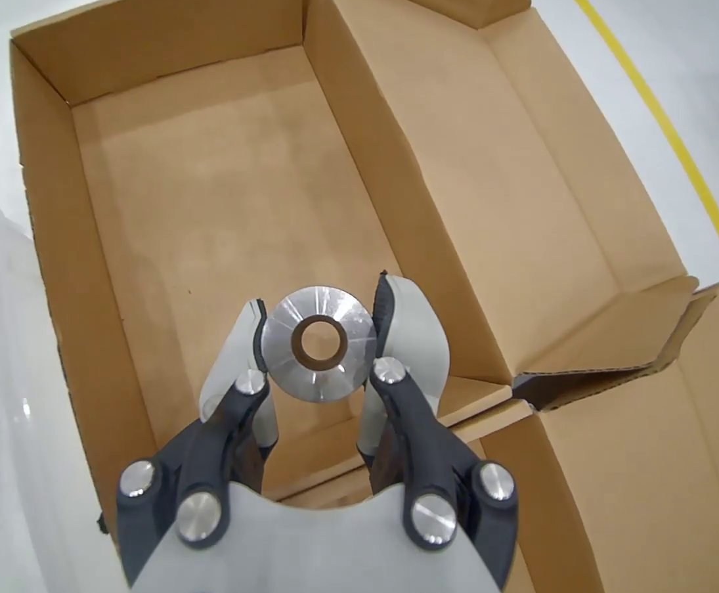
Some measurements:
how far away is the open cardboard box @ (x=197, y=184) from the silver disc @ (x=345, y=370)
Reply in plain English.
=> The 3D distance between the silver disc @ (x=345, y=370) and the open cardboard box @ (x=197, y=184) comes to 203 mm.
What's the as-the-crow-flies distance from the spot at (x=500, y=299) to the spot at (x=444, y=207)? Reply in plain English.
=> The spot at (x=444, y=207) lies at a distance from the spot at (x=500, y=299) of about 61 mm.
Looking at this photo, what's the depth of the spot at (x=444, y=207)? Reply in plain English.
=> From the viewpoint of this photo, the spot at (x=444, y=207) is 186 mm away.
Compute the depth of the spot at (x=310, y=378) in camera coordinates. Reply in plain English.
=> From the lens, the spot at (x=310, y=378) is about 107 mm away.
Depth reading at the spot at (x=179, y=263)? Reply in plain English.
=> The spot at (x=179, y=263) lies at roughly 216 mm from the camera.
